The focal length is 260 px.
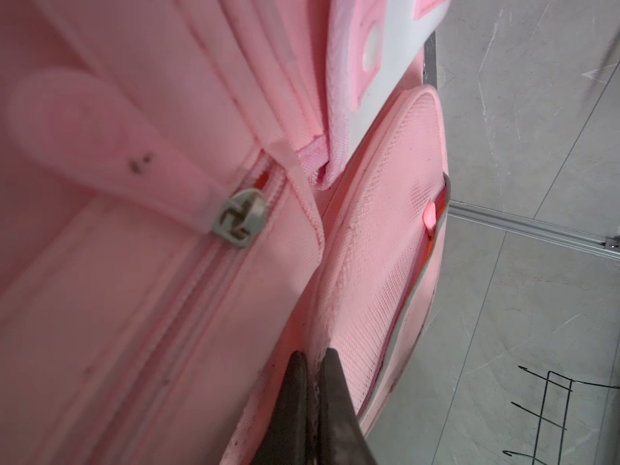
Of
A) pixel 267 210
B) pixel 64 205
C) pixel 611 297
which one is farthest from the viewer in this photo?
pixel 611 297

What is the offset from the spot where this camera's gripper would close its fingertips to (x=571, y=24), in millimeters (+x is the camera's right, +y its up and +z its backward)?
(344, 303, -227)

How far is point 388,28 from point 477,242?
84.6cm

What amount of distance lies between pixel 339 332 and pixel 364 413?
0.08 m

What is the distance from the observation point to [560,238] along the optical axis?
2.205 ft

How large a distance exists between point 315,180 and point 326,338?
0.05 m

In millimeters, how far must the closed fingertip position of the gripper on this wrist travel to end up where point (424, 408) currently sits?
759

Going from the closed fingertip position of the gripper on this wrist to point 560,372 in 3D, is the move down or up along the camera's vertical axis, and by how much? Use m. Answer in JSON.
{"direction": "down", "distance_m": 0.252}

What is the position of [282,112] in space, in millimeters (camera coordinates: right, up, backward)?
(-7, 27, -61)

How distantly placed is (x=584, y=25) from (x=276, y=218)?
0.51 metres

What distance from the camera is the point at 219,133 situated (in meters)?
0.05

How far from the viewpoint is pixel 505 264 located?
2.369 ft

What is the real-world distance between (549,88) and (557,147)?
0.14 metres

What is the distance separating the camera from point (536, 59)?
37.5cm

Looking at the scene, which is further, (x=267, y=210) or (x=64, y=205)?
(x=267, y=210)

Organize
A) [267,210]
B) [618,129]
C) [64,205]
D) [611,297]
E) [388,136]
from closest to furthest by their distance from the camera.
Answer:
[64,205] → [267,210] → [388,136] → [618,129] → [611,297]

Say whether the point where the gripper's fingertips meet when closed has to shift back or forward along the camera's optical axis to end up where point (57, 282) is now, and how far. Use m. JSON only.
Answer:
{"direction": "back", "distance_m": 0.052}

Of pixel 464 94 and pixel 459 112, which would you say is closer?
pixel 464 94

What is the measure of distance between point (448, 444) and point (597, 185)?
630mm

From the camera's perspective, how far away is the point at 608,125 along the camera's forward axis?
0.41 m

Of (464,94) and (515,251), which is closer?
(464,94)

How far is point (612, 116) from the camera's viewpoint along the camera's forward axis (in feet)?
1.29

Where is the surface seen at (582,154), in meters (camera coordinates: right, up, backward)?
(0.509, 0.136, -0.468)

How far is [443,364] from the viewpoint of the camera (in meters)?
0.70

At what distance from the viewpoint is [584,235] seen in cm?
64.6

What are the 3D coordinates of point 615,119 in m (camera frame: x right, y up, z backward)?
(0.483, 0.166, -0.393)

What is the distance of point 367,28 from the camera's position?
0.219 feet
